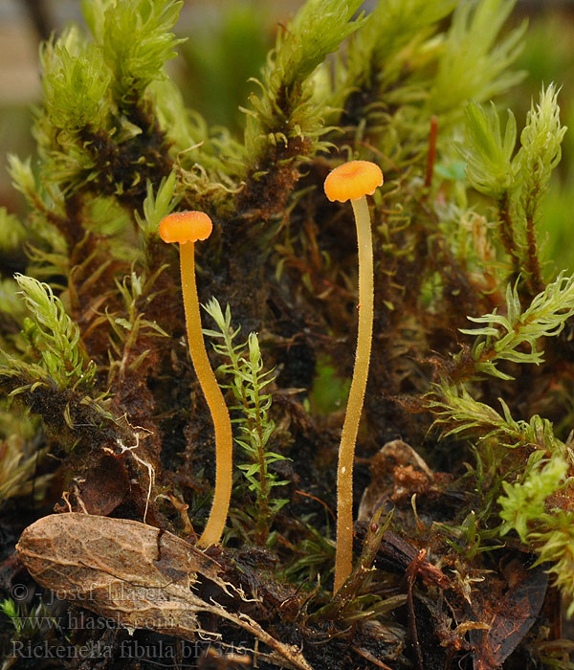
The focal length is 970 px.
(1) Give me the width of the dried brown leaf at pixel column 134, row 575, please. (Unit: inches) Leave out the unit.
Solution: 0.4
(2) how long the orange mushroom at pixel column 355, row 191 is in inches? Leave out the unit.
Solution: 1.7
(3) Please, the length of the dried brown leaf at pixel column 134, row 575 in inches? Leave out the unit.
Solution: 1.2
